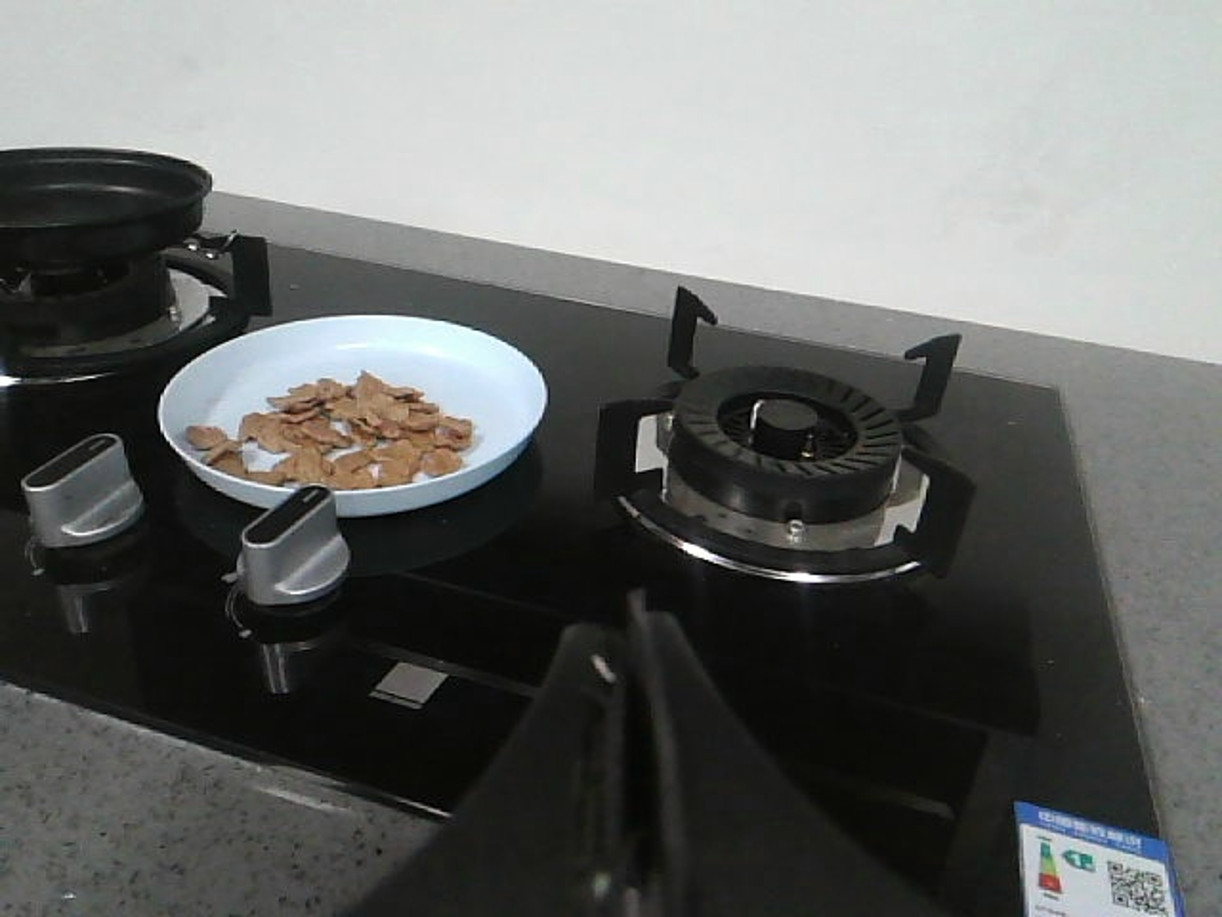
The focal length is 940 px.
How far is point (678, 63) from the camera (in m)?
0.665
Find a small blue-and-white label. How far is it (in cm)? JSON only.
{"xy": [1093, 868], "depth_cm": 28.7}
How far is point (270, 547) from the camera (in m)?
0.335
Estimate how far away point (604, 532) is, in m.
0.418
